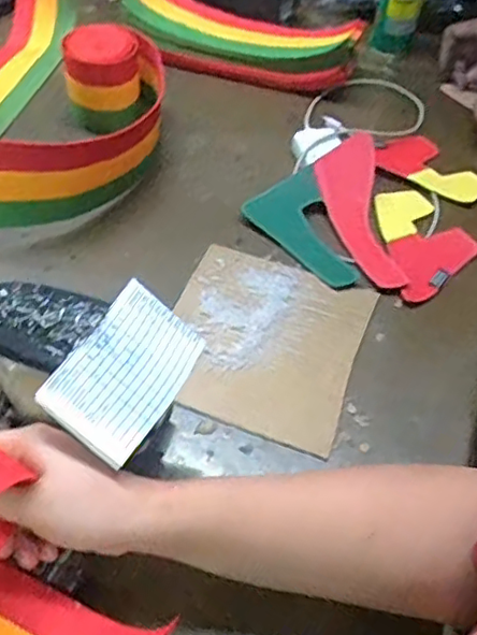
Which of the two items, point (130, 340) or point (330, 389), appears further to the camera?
point (330, 389)

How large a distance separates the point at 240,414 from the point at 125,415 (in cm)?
14.7

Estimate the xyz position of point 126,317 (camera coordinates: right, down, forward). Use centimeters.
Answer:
(-6.6, 0.0, 38.4)

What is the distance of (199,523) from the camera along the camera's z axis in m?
0.360

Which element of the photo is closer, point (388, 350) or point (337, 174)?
point (388, 350)

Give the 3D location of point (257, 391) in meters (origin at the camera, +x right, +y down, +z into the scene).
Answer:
(0.015, 0.058, 0.512)

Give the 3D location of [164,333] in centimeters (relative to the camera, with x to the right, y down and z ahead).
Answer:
(-4.5, 1.0, 40.1)

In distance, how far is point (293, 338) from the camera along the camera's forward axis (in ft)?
1.801

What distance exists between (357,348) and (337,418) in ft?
0.232

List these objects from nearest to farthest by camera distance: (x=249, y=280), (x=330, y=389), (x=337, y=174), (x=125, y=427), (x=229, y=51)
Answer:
(x=125, y=427) < (x=330, y=389) < (x=249, y=280) < (x=337, y=174) < (x=229, y=51)

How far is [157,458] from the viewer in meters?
0.470

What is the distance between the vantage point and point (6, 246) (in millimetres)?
591

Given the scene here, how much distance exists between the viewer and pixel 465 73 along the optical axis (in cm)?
81.9

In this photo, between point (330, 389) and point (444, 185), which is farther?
point (444, 185)

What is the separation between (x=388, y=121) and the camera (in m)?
0.810

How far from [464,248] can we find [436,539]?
1.098ft

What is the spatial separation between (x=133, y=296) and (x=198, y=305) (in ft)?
0.549

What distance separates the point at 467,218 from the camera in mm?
664

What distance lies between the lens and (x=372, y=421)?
0.499 meters

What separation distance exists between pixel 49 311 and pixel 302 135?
414 mm

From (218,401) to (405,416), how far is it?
0.142 m

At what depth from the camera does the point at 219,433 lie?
1.591ft

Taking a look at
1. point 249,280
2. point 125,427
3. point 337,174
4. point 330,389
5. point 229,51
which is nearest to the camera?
point 125,427
